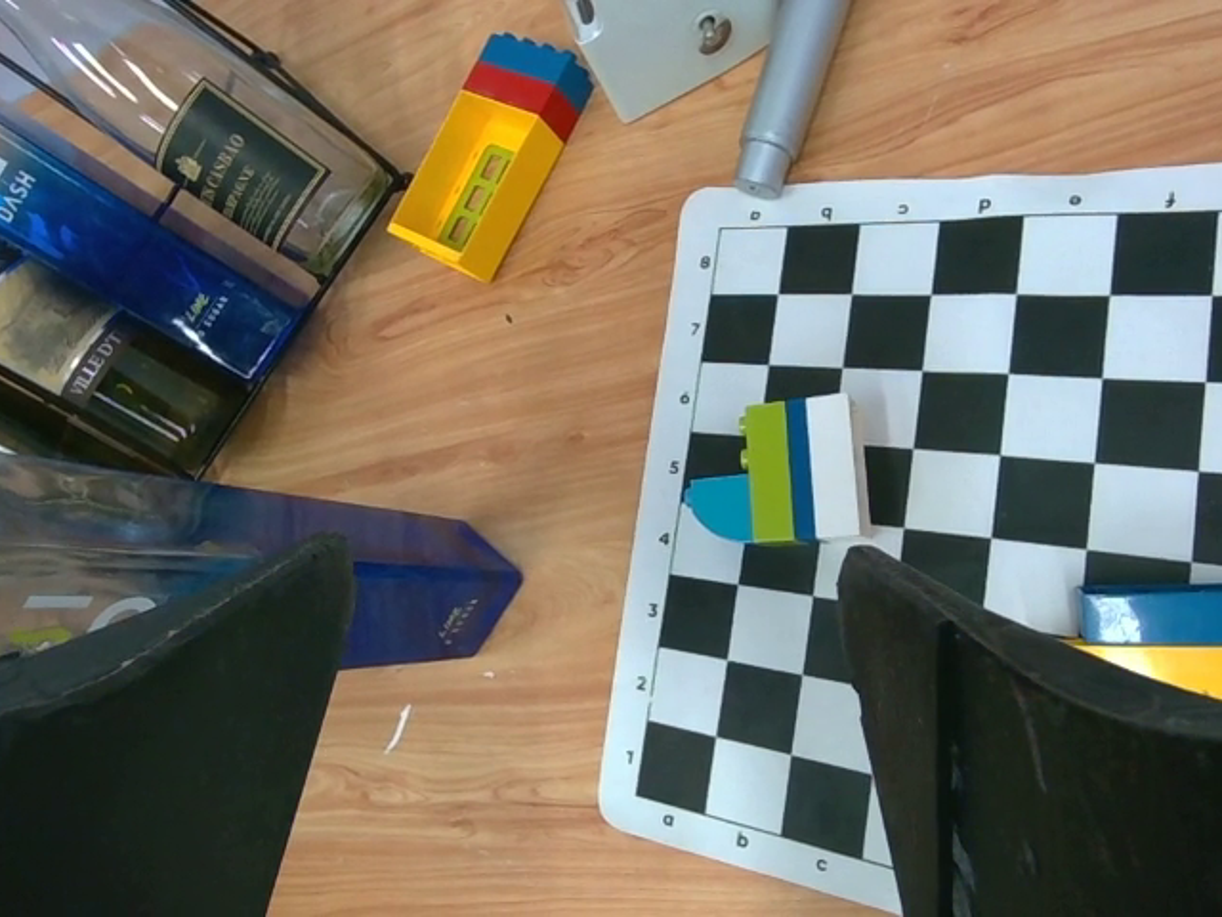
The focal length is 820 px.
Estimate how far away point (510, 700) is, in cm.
44.9
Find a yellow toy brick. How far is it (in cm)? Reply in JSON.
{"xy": [493, 151], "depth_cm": 51.1}
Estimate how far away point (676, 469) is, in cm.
42.7
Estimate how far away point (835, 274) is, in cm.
40.7
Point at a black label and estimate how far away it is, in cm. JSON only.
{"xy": [235, 163], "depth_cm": 45.9}
